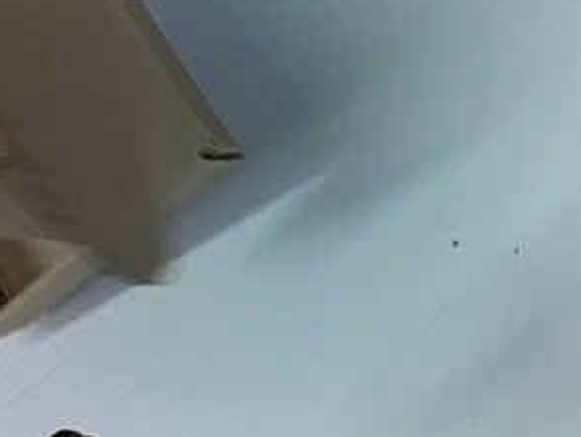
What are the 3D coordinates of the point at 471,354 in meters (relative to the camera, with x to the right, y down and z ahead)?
(0.106, 0.083, 0.392)

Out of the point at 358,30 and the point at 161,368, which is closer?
the point at 161,368

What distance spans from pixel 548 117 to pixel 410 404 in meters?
0.217

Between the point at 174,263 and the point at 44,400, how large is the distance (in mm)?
120

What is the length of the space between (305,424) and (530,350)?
0.141 metres

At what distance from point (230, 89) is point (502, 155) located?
19.0 cm

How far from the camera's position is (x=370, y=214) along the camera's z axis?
42.6 centimetres

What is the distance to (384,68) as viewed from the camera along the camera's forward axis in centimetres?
46.1

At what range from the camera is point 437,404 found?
0.384m

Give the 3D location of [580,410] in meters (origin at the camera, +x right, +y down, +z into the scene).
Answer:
(0.171, 0.121, 0.376)

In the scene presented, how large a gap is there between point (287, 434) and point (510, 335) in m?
0.146

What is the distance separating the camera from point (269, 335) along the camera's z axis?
0.404m

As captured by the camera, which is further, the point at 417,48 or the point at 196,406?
the point at 417,48

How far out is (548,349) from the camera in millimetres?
390

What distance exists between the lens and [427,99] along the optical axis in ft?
1.478

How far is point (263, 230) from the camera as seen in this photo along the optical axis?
1.396 ft

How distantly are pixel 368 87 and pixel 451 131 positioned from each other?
0.064m

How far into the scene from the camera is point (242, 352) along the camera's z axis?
0.401 m

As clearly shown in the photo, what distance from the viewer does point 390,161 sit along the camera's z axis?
17.18 inches

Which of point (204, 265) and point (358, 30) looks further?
point (358, 30)

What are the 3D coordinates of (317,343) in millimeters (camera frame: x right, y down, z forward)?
(15, 74, 401)
